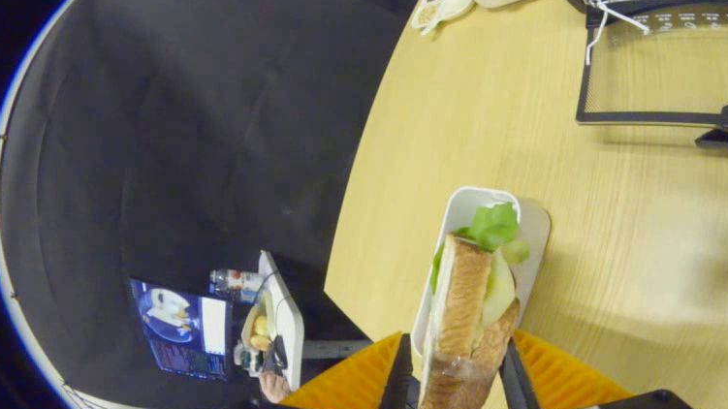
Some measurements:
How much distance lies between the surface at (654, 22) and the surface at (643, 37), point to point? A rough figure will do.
1 in.
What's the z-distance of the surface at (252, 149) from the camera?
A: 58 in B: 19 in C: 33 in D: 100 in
C
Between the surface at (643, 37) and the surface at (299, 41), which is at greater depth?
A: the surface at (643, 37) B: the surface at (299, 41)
B
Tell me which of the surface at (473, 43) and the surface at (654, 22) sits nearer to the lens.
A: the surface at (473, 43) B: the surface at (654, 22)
B
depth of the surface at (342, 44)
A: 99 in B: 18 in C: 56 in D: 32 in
D
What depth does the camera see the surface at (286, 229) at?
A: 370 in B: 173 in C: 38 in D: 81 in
C
